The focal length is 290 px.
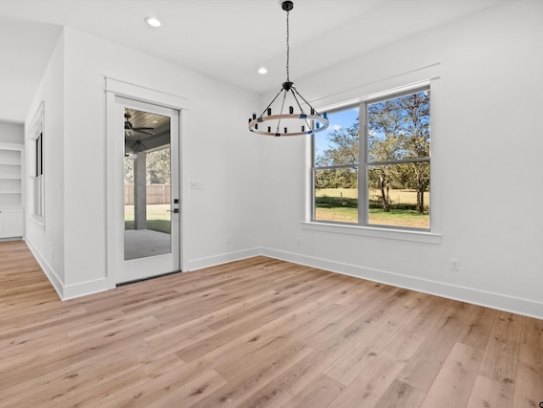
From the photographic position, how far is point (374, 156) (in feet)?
13.1

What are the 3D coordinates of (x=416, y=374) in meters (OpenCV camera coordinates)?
(0.94, 1.10, 1.87)

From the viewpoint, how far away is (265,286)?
3.61m

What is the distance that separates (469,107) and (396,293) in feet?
7.16

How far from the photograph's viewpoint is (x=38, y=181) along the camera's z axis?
5405 mm

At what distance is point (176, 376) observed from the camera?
1.81 metres

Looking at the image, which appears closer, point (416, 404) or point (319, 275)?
point (416, 404)

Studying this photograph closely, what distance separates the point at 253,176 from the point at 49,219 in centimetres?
317

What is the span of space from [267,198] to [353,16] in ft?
9.99

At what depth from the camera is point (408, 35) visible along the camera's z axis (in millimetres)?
3444

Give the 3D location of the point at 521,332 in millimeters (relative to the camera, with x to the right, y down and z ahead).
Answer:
(2103, 1076, 2444)

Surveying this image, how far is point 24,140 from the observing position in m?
7.29

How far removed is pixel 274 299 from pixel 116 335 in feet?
5.07

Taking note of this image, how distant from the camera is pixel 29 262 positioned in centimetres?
486

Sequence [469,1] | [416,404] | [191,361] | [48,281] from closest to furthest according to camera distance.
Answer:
[416,404]
[191,361]
[469,1]
[48,281]

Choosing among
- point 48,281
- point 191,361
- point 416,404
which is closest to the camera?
point 416,404

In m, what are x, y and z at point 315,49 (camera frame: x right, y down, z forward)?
(0.57, -2.02, 3.74)

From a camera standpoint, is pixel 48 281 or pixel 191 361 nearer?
pixel 191 361

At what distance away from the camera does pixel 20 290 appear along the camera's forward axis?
11.2 ft

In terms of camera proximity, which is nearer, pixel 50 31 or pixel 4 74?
pixel 50 31

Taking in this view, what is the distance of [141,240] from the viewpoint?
12.6 feet

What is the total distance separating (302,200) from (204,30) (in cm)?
272

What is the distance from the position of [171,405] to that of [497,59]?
404 centimetres
